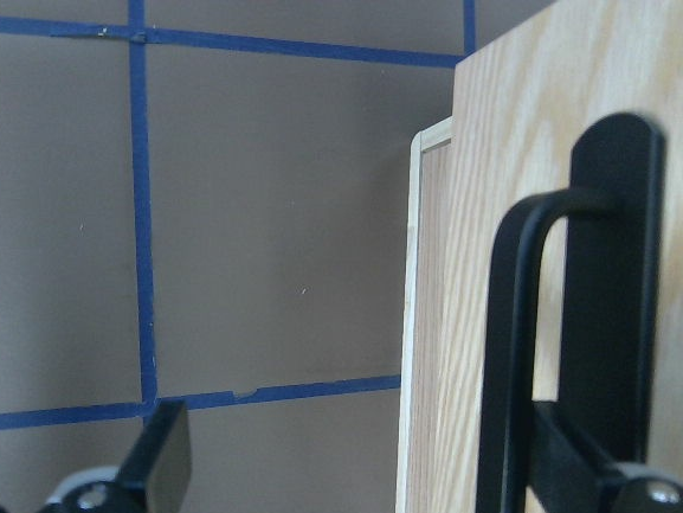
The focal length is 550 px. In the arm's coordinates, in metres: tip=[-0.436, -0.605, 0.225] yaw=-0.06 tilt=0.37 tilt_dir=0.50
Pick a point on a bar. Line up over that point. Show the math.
Bar: at (506, 416)
Going straight down, the gripper lands at: (237, 337)
Error right in the picture ≈ 0.028 m
Error up in the picture ≈ 0.006 m (measured parallel to the ground, though from here the point appears below the landing spot)
Picture right, in the arm's axes = (cos(yaw), sin(yaw)) = (cos(-0.06), sin(-0.06)) = (0.998, -0.060)
Picture up, in the arm's axes = (-sin(yaw), cos(yaw)) = (0.060, 0.998)
Move = error right × picture right + error up × picture up = 0.028 × (0.998, -0.060) + 0.006 × (0.060, 0.998) = (0.028, 0.004) m
New position = tip + move = (-0.436, -0.605) + (0.028, 0.004) = (-0.408, -0.601) m
Distance to move = √(0.028² + 0.004²) = 0.028 m
Lined up to begin with (within 0.02 m)? 0.028 ≥ 0.02, so no
